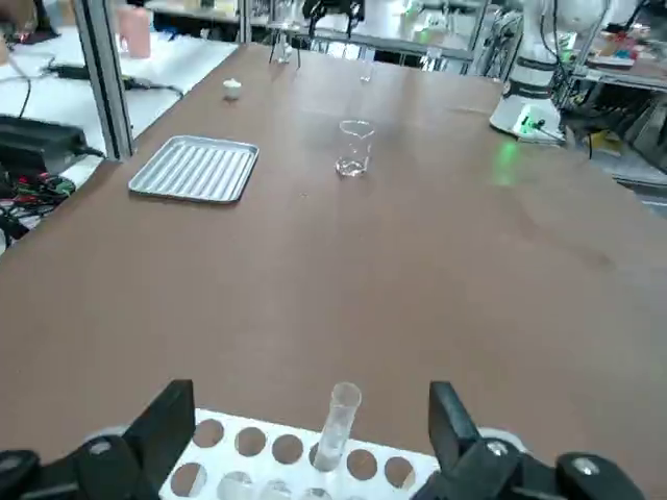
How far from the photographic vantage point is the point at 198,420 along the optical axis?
312 mm

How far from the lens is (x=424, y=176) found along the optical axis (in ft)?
3.02

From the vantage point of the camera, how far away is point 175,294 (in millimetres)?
539

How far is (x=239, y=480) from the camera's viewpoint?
0.922 ft

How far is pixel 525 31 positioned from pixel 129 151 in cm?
109.1

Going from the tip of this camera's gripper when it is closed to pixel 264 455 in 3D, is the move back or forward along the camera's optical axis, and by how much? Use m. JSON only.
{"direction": "forward", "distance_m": 0.138}

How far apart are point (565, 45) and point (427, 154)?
21.74 inches

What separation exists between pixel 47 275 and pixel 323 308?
1.223 ft

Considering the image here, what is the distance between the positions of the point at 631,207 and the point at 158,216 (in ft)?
3.32

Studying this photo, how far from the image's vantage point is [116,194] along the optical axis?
0.71 metres

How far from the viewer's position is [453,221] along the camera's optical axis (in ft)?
2.56

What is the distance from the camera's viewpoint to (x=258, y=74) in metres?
1.41

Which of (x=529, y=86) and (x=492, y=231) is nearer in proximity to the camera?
(x=492, y=231)

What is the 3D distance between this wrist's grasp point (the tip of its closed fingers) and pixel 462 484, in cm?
8.6

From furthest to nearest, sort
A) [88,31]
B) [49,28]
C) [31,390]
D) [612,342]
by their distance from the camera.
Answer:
1. [49,28]
2. [88,31]
3. [612,342]
4. [31,390]

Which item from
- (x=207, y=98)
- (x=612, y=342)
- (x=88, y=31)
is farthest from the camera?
(x=207, y=98)

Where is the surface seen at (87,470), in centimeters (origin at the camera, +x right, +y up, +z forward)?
(-5.5, -4.7, 8.8)

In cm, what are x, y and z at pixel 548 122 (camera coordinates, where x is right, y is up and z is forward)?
(64.5, 40.3, 121.3)

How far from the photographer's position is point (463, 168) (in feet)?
3.23

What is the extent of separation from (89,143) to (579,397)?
100.1 centimetres

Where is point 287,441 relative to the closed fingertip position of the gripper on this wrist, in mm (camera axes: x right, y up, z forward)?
(-29, -92, 152)

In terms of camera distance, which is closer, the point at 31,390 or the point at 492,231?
the point at 31,390

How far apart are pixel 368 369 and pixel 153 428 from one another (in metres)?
0.39

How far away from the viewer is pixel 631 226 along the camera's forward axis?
2.800 ft

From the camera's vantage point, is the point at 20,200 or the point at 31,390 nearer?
the point at 31,390

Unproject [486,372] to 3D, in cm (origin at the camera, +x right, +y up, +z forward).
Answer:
(18.7, -14.5, 50.0)

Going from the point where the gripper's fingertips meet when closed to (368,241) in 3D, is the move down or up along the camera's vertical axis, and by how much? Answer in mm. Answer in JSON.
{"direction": "up", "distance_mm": 75}
